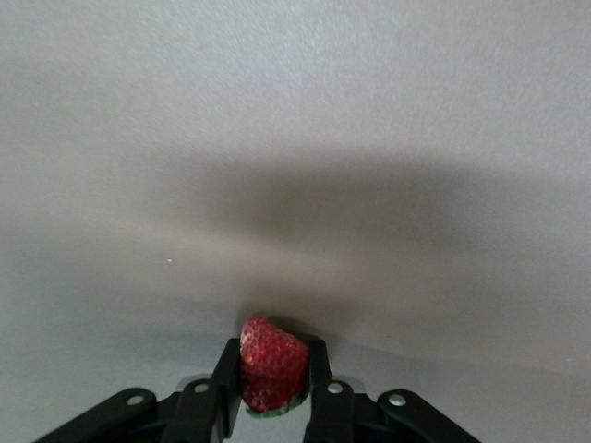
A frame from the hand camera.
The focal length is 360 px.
<question>What's the actual width across the strawberry near 273,357 (cm)? Leave out the unit.</question>
<answer>2.6</answer>
